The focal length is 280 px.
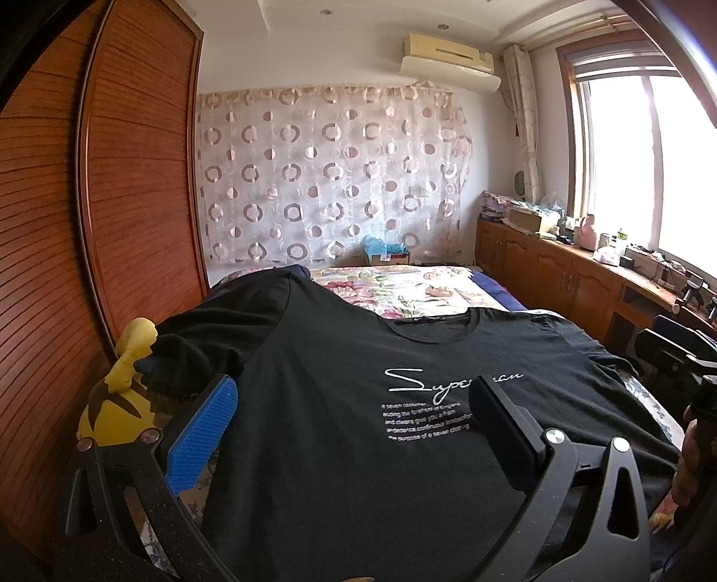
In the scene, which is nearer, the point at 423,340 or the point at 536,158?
the point at 423,340

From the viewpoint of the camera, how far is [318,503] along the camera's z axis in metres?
0.181

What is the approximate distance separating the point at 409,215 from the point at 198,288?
5.481ft

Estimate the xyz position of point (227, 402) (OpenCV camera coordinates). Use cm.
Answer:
(-5.3, 4.3, 10.6)

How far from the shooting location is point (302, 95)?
1.664 meters

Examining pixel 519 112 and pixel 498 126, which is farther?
pixel 498 126

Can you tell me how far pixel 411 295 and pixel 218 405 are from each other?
1.218 meters

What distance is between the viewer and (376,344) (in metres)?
0.386

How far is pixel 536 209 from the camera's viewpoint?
1.586 meters

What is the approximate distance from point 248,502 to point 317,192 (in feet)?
6.875

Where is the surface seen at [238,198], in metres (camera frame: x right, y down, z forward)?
(-0.874, -0.808, 1.925)

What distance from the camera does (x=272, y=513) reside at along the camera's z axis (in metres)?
0.164

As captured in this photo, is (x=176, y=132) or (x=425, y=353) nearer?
(x=425, y=353)

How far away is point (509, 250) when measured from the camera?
185.8 cm

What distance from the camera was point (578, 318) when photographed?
4.025ft

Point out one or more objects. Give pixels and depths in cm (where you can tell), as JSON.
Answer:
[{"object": "wooden wardrobe", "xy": [90, 224]}, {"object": "black T-shirt", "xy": [341, 403], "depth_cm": 28.1}, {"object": "yellow plush toy", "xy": [119, 403]}, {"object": "floral cover", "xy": [403, 291], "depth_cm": 130.6}]

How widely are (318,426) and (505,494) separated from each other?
0.189 meters

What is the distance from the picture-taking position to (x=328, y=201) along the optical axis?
2041 mm
